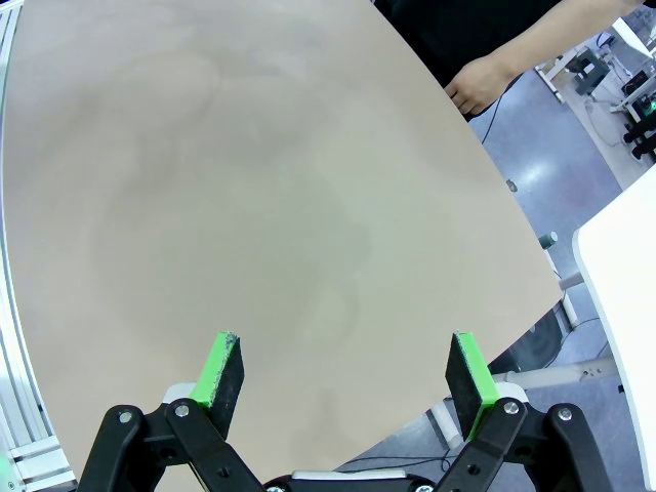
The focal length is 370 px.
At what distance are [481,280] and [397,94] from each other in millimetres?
273

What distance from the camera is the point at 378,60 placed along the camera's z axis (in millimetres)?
493

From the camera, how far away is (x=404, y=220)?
400 millimetres

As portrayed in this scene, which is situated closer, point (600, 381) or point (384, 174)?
point (384, 174)

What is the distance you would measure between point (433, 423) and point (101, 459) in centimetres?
138.0

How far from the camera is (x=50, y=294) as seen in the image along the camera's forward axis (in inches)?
10.39

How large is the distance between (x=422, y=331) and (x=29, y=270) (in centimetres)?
38.8

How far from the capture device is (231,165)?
362 millimetres

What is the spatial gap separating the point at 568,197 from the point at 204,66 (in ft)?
7.584

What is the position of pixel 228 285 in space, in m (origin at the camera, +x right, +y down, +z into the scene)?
(-0.089, 0.027, 0.319)

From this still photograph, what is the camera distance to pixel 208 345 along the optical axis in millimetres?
296

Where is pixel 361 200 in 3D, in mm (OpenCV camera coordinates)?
(34, -58, 393)

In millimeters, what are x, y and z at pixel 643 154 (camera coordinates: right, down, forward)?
(3244, -1040, 2743)

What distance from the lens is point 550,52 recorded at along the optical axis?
1.532 feet

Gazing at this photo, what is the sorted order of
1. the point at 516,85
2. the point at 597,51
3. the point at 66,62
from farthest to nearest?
the point at 597,51
the point at 516,85
the point at 66,62

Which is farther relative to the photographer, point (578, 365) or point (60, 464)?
point (578, 365)

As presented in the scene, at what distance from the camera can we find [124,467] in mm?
71

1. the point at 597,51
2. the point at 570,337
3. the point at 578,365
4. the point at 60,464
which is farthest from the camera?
the point at 597,51

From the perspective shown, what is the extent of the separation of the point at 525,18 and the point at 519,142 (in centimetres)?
173.1

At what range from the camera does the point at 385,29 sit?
53.4 cm

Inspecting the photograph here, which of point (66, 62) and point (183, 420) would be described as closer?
point (183, 420)

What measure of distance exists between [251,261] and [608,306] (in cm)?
55.2

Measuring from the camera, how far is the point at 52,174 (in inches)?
11.73
